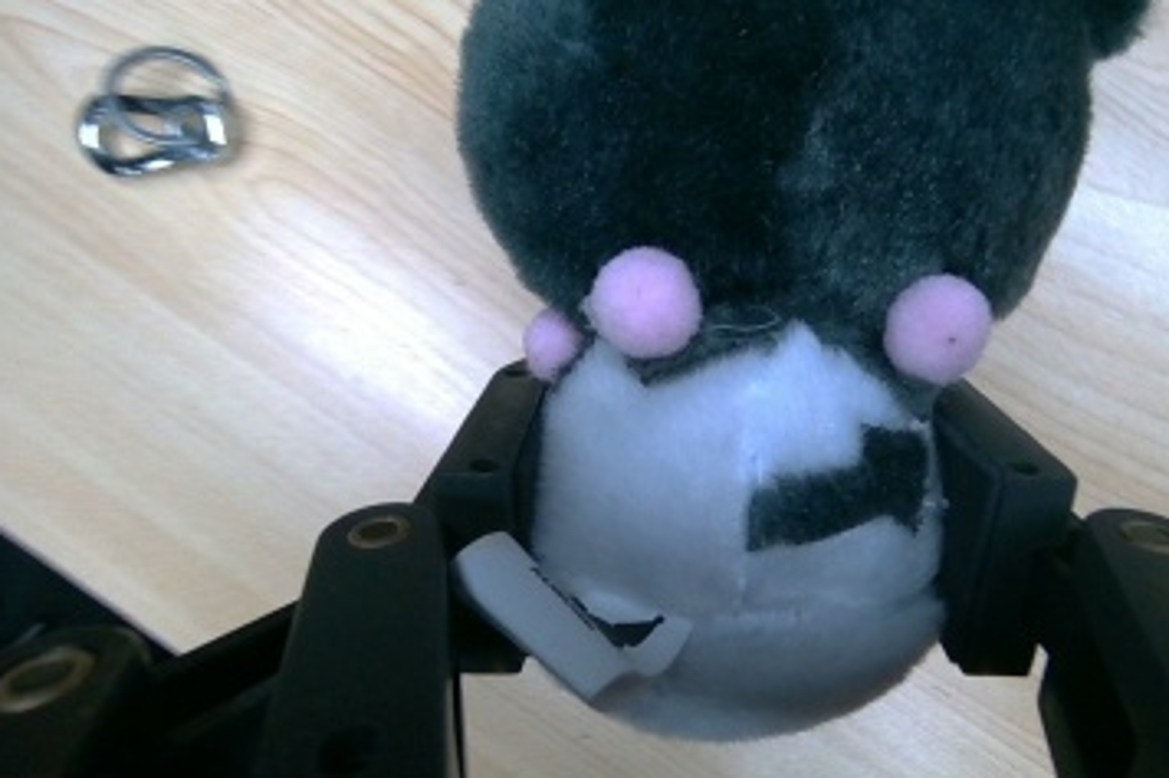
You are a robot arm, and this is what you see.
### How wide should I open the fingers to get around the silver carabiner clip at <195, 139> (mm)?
About 45 mm.

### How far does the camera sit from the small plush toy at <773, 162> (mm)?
About 66 mm.

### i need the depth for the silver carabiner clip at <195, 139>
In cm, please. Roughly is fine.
About 20 cm.

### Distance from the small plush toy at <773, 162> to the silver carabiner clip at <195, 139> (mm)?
About 204 mm.

